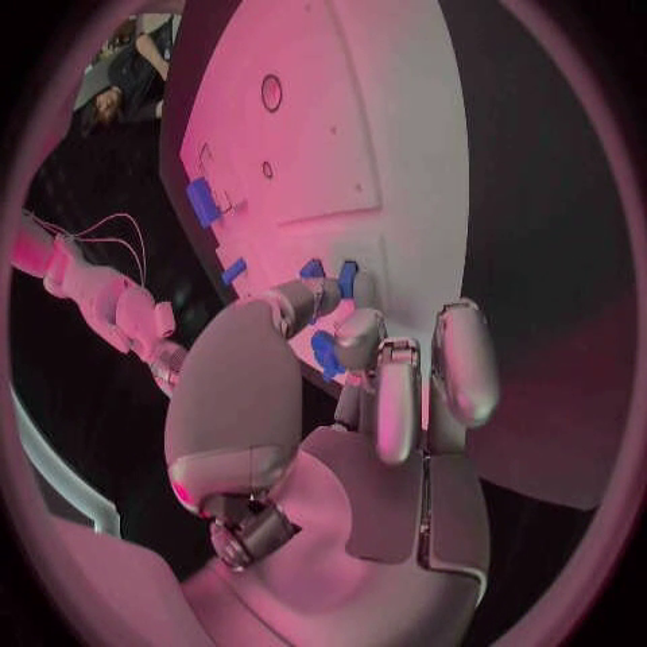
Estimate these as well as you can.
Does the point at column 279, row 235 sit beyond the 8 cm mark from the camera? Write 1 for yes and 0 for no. 1
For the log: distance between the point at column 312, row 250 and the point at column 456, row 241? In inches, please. 4.3 in
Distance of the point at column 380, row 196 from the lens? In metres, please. 0.094 m
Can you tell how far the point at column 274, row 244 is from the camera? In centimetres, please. 18.3 cm
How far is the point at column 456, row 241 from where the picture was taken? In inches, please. 3.2 in
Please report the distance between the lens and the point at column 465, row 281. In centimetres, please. 8.9 cm
